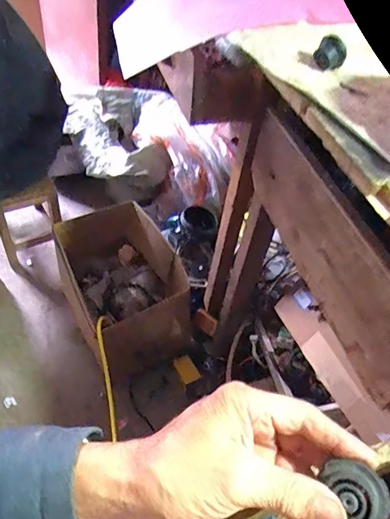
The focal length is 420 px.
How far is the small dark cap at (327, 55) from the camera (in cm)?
51.0
